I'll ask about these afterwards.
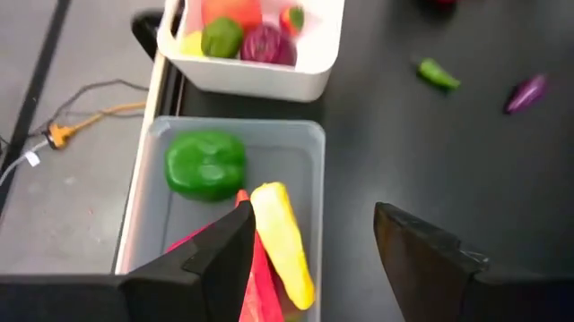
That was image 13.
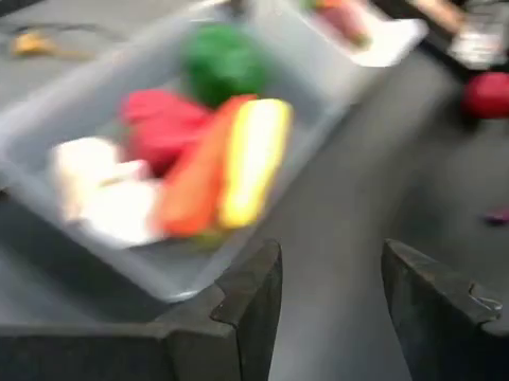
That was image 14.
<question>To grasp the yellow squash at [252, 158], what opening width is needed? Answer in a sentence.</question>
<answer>The yellow squash at [252, 158] is roughly 4.6 cm across.</answer>
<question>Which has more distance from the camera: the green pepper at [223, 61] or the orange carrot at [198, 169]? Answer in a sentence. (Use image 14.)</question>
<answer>Of the orange carrot at [198, 169] and the green pepper at [223, 61], the camera is farther from the green pepper.</answer>
